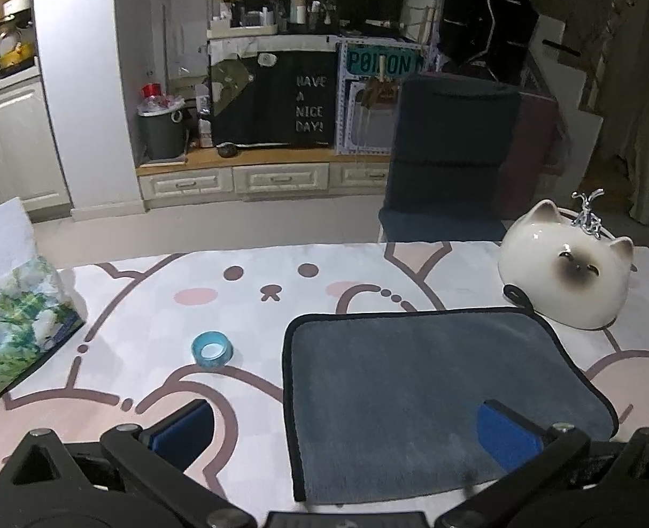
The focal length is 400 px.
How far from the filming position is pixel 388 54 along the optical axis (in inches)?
66.02

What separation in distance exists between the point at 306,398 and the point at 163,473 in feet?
0.86

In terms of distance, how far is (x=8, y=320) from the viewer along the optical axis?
12.35 inches

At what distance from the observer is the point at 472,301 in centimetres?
44.0

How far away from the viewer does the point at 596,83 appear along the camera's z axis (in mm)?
1746

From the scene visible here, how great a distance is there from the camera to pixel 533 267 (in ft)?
1.36

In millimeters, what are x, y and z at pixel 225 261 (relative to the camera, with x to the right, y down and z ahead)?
(-121, -4, 480)

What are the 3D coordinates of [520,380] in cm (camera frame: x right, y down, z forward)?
(18.8, 10.8, 33.8)

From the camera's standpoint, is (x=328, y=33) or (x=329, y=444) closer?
(x=329, y=444)

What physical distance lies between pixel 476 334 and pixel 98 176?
6.726 feet

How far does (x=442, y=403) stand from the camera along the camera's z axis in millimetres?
320

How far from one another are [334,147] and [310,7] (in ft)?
2.43

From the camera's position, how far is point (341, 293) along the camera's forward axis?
44.1 centimetres

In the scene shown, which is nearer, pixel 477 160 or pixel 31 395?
pixel 31 395

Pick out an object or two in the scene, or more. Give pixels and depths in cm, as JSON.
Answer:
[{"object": "cartoon tablecloth", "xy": [261, 295], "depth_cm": 43.7}, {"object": "grey towel", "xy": [432, 391], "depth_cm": 33.1}]

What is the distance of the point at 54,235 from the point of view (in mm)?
1845

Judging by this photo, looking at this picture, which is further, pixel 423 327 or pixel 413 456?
pixel 423 327

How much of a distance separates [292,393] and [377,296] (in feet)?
0.53
